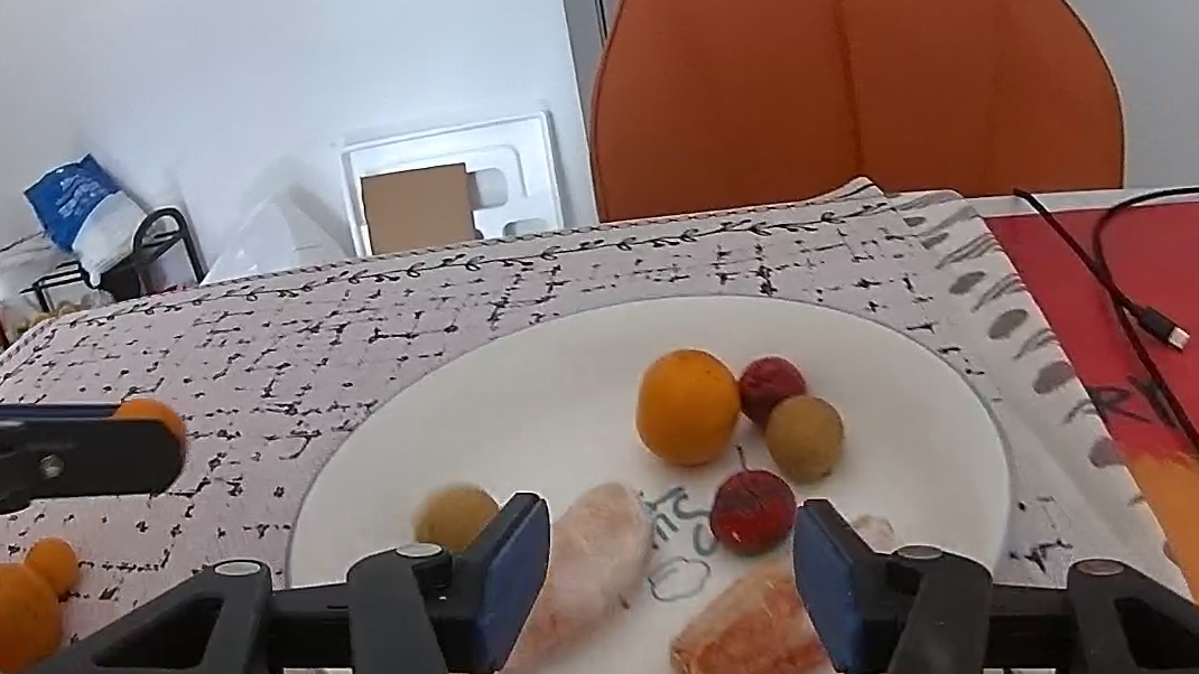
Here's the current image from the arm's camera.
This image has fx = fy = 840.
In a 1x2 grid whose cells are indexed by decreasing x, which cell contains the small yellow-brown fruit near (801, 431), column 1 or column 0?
column 0
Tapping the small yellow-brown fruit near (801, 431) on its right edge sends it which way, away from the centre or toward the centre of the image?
toward the centre
